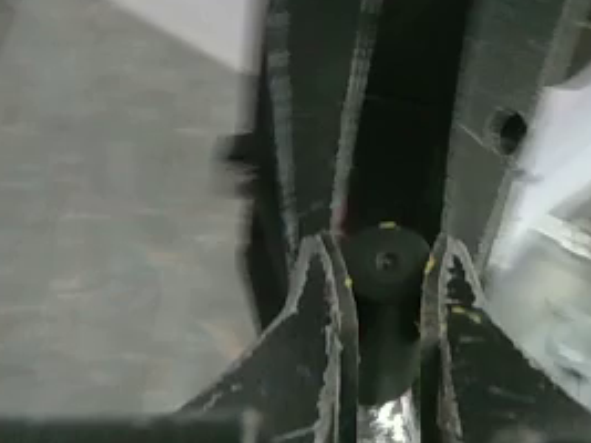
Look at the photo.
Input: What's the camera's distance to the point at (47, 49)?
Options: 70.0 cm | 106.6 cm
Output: 70.0 cm
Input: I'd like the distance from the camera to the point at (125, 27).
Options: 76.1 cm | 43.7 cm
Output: 76.1 cm
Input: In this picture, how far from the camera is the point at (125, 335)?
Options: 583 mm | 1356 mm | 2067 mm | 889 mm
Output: 583 mm
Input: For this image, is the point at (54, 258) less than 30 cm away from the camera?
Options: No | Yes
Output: No
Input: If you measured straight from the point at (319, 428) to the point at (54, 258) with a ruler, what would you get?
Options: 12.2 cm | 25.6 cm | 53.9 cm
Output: 53.9 cm
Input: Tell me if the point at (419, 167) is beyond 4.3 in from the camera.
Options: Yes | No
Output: Yes
